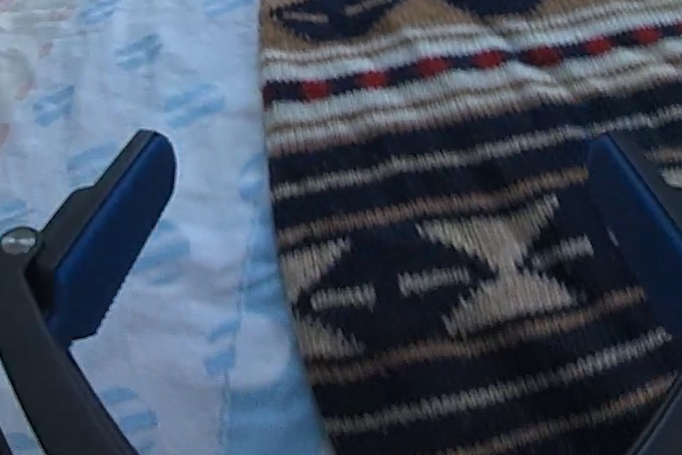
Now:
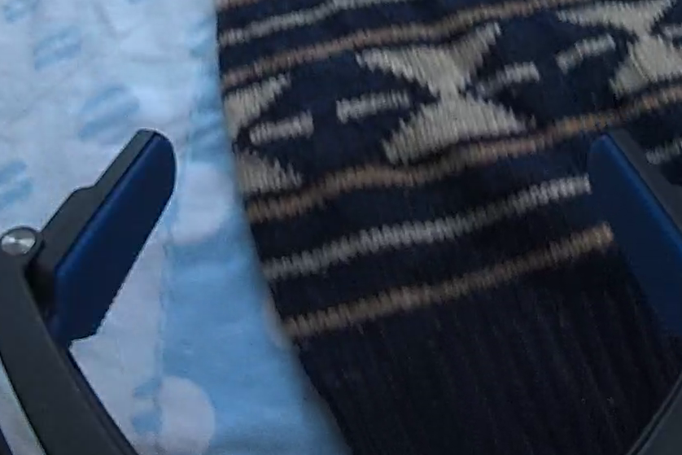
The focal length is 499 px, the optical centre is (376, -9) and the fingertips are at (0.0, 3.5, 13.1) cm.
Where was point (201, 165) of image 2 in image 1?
[257, 316]
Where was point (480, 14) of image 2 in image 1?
[539, 183]
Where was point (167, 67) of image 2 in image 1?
[215, 207]
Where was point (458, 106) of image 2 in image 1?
[516, 282]
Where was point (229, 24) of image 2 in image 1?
[284, 176]
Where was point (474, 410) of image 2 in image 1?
out of view
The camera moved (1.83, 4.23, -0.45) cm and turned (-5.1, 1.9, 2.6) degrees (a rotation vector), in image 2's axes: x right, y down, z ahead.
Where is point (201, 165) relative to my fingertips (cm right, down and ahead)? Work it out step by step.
Same point in image 1: (257, 316)
Lens distortion: too large to triangulate
Depth by eye ≈ 15.5 cm
Right of the camera ≈ -5.9 cm
Down from the camera ≈ 5.9 cm
Offset = (right, down, depth) - fingertips = (-5.9, 5.9, 15.5) - (0.0, 3.5, 13.1) = (-5.9, 2.4, 2.4) cm
Between the fingers? no
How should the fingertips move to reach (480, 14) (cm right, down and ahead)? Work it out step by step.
Same point in image 1: (539, 183)
Lens distortion: too large to triangulate
Depth by eye ≈ 17.0 cm
Right of the camera = (x - centre x) × depth / focal length = (480 - 376) × 17.0 / 499 = 3.5 cm
Down from the camera = (y - centre y) × depth / focal length = (14 - (-9)) × 17.0 / 499 = 0.8 cm
Offset = (right, down, depth) - fingertips = (3.5, 0.8, 17.0) - (0.0, 3.5, 13.1) = (3.5, -2.7, 3.9) cm
Between the fingers? no
